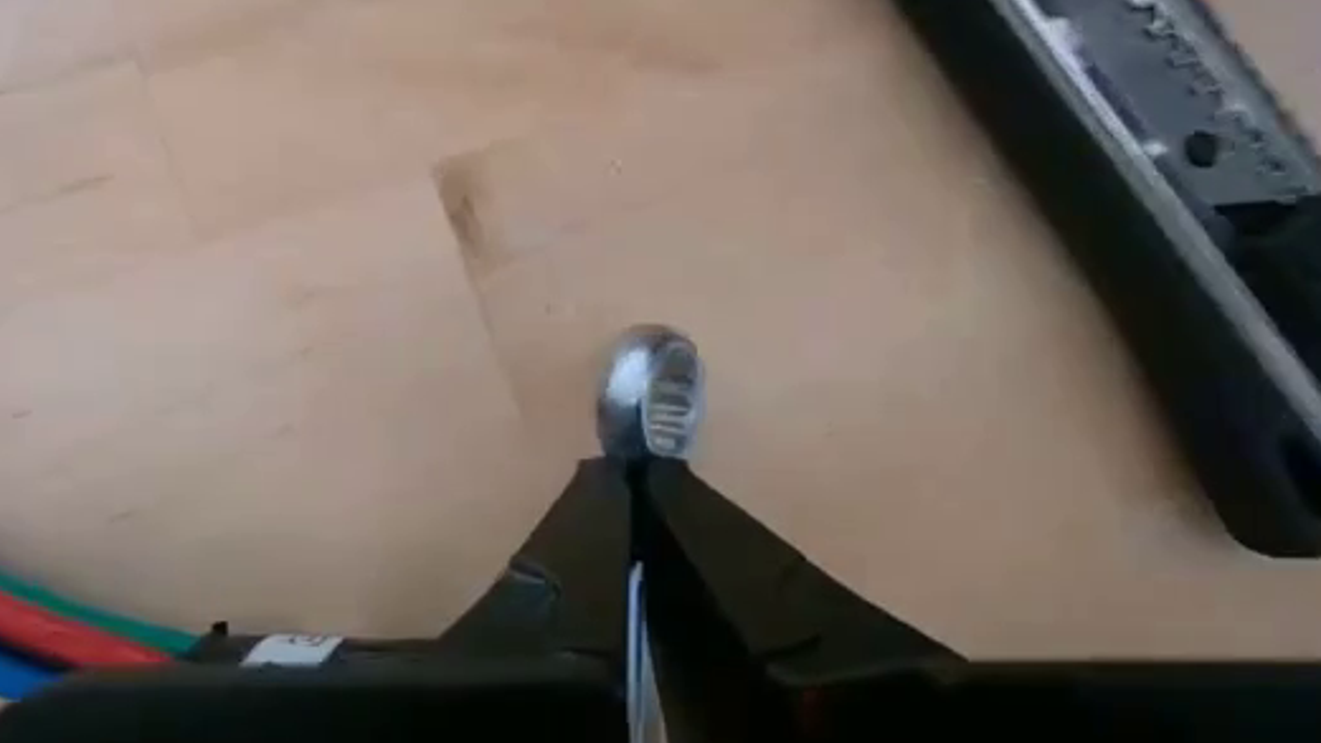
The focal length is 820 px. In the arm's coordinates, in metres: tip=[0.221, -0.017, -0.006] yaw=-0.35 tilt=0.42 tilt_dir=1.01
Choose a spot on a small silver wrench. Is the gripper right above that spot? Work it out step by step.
Small silver wrench: at (647, 394)
Spot straight below the gripper: (618, 492)
Offset right in the picture ≈ 0.004 m
Offset up in the picture ≈ 0.013 m
Picture right, in the arm's axes = (cos(yaw), sin(yaw)) = (cos(-0.35), sin(-0.35)) = (0.939, -0.343)
Picture up, in the arm's axes = (-sin(yaw), cos(yaw)) = (0.343, 0.939)
Move = offset right × picture right + offset up × picture up = 0.004 × (0.939, -0.343) + 0.013 × (0.343, 0.939) = (0.008, 0.011) m
New position = tip + move = (0.221, -0.017) + (0.008, 0.011) = (0.229, -0.006) m
Length of the move = √(0.008² + 0.011²) = 0.014 m
Lined up (within 0.02 m)? 0.014 < 0.02, so yes
